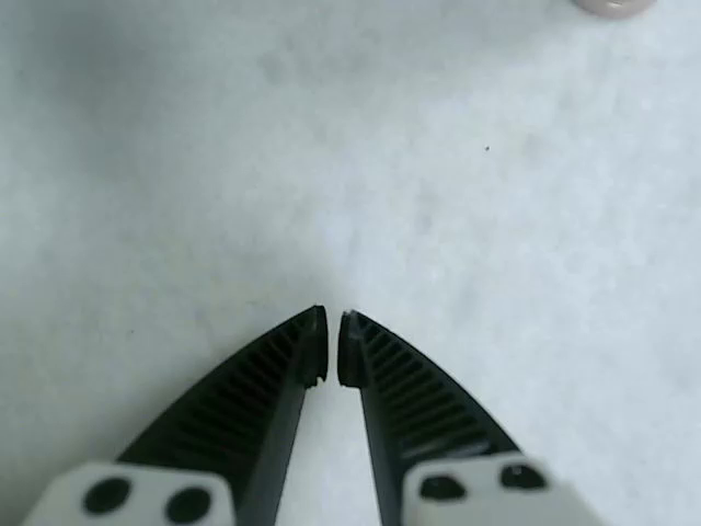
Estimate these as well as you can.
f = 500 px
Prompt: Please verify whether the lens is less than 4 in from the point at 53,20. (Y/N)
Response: N

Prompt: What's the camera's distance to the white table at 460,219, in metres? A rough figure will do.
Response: About 0.15 m

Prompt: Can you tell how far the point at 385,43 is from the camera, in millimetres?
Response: About 151 mm

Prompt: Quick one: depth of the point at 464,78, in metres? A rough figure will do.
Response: About 0.15 m

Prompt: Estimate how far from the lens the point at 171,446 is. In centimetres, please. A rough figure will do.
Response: About 9 cm

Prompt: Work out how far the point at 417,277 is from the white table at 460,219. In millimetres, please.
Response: About 22 mm

